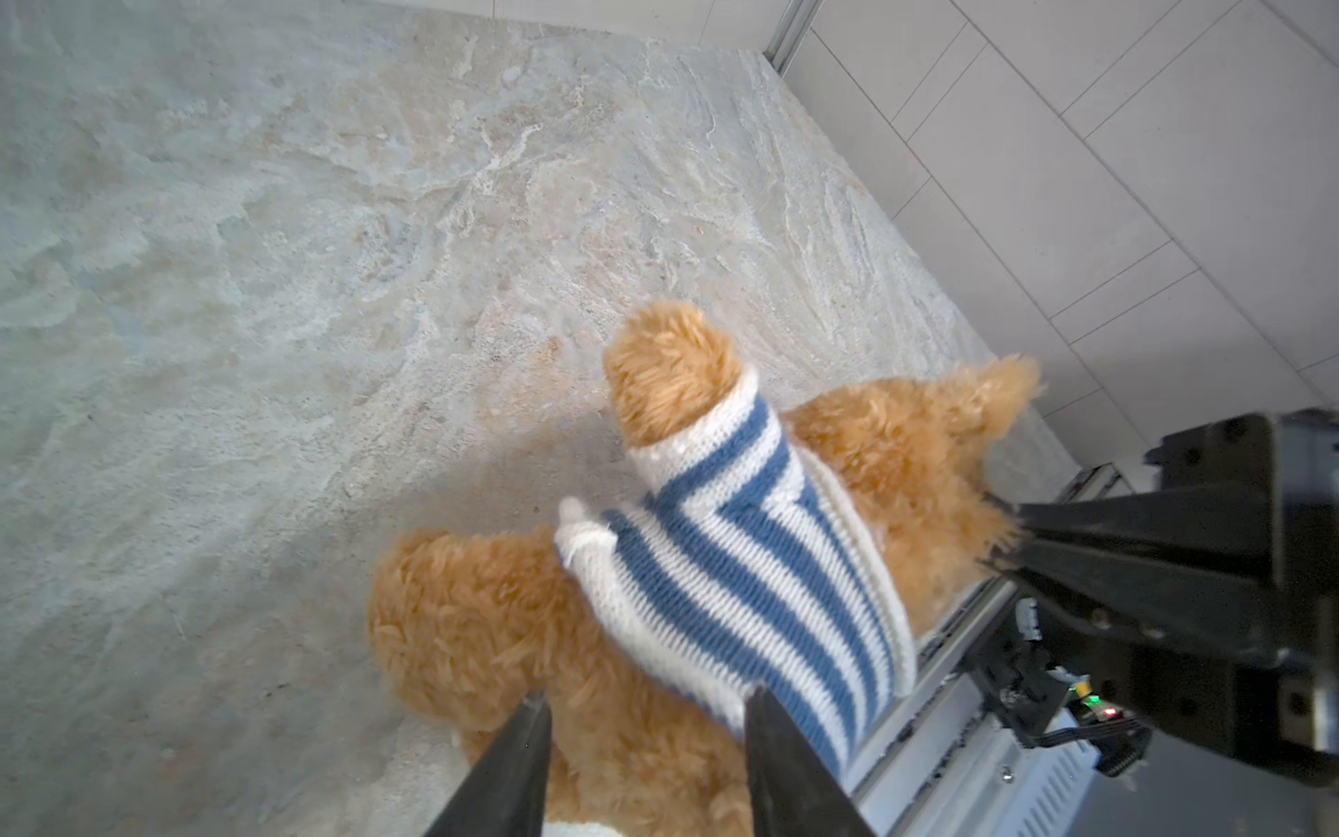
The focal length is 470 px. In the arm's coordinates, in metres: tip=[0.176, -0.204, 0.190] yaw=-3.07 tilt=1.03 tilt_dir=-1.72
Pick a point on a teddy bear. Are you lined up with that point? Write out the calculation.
Teddy bear: pixel (499, 617)
Going straight down, the gripper lands at: (516, 729)
Offset right in the image ≈ -0.026 m
Offset up in the image ≈ 0.026 m
Image right, in the arm's axes = (cos(yaw), sin(yaw)) = (cos(-3.07), sin(-3.07)) = (-0.997, -0.072)
Image up, in the arm's axes = (-sin(yaw), cos(yaw)) = (0.072, -0.997)
Move = offset right * image right + offset up * image up = -0.026 * (-0.997, -0.072) + 0.026 * (0.072, -0.997) = (0.028, -0.024) m
Target = tip + move = (0.176, -0.204) + (0.028, -0.024) = (0.204, -0.228) m
Length of the move = sqrt(0.028^2 + (-0.024)^2) = 0.037 m
Lined up (within 0.02 m)? 0.037 >= 0.02, so no
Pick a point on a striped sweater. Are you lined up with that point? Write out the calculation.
Striped sweater: pixel (736, 582)
Going straight down, the gripper lands at: (516, 729)
Offset right in the image ≈ 0.027 m
Offset up in the image ≈ 0.028 m
Image right, in the arm's axes = (cos(yaw), sin(yaw)) = (cos(-3.07), sin(-3.07)) = (-0.997, -0.072)
Image up, in the arm's axes = (-sin(yaw), cos(yaw)) = (0.072, -0.997)
Move = offset right * image right + offset up * image up = 0.027 * (-0.997, -0.072) + 0.028 * (0.072, -0.997) = (-0.025, -0.030) m
Target = tip + move = (0.176, -0.204) + (-0.025, -0.030) = (0.151, -0.234) m
Length of the move = sqrt((-0.025)^2 + (-0.030)^2) = 0.039 m
Lined up (within 0.02 m)? 0.039 >= 0.02, so no
